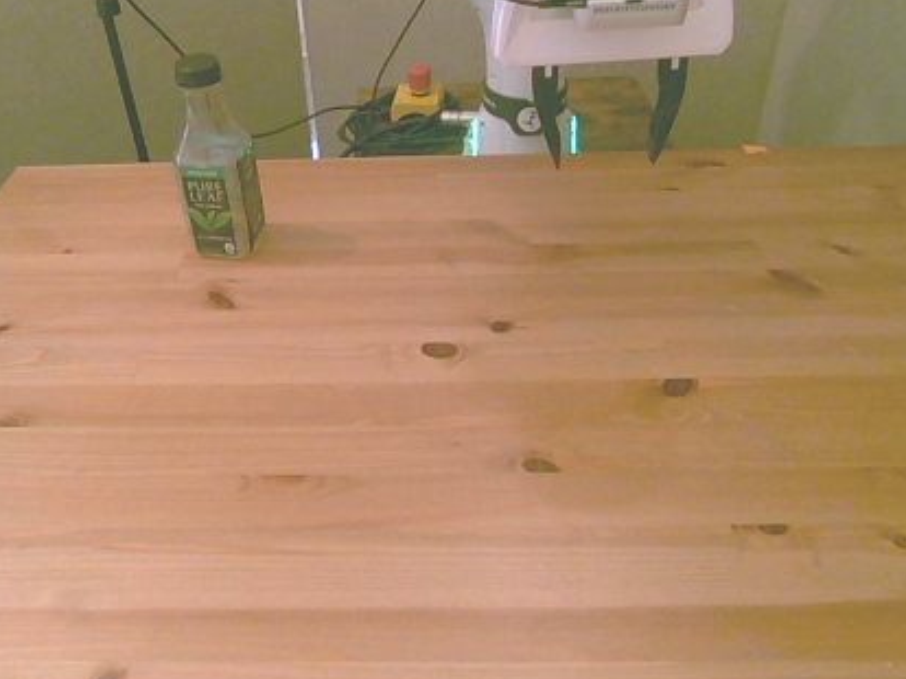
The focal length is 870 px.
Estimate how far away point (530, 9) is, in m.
0.703
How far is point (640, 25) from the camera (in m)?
0.707
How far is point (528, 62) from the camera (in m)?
0.721
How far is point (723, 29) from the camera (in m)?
0.709
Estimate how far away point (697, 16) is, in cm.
70.4
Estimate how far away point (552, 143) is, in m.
0.761
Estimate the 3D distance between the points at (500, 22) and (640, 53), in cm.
12.1
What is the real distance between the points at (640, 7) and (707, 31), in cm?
6.0
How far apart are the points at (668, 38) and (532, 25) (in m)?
0.113
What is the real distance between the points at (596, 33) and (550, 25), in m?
0.039
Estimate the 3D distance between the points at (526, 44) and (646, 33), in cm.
9.8
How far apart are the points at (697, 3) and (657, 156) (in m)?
0.136
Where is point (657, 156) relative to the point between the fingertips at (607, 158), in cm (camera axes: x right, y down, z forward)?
4.2, -0.1, -1.2
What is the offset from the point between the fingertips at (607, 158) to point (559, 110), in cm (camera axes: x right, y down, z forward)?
-4.9, -3.9, -3.2
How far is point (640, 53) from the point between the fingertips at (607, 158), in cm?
10.4
